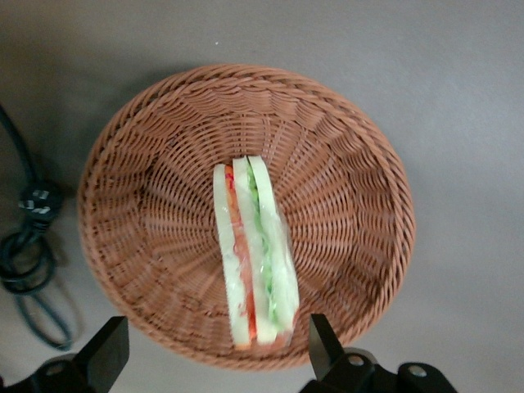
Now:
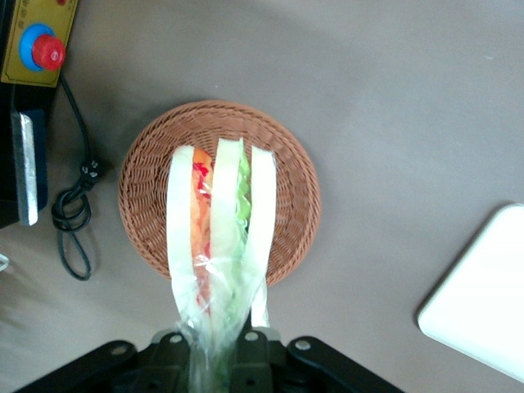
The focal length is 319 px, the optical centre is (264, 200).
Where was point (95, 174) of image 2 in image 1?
[46, 209]
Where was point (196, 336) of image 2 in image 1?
moved
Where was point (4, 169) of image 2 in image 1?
out of view
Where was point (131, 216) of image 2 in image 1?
[107, 270]
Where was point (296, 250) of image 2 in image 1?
[375, 300]
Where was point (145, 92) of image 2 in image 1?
[101, 69]
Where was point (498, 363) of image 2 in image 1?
out of view
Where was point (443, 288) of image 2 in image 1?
out of view
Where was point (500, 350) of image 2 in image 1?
out of view
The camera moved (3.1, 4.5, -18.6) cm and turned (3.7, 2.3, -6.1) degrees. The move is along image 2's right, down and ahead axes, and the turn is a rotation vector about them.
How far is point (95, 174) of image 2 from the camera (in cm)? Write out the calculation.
In image 1: (46, 209)
Lens distortion: small
Corrected for the turn = (46, 209) rotated by (-3.7, -2.3, 6.1) degrees = (26, 206)
Shift in x = 26 - 95 = -69 px
Pixels from centre = 26 - 264 = -238 px
Depth = (focal length × move right - pixels from centre × move ahead) / shift = (319 × 3.1 - (-238) × (-18.6)) / (-69) = (988.9 - 4426.8) / (-69) = -3437.9 / (-69) = 49.8 cm
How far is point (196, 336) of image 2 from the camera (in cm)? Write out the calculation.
In image 1: it moved, so can't triangulate
Estimated depth ≈ 12.7 cm
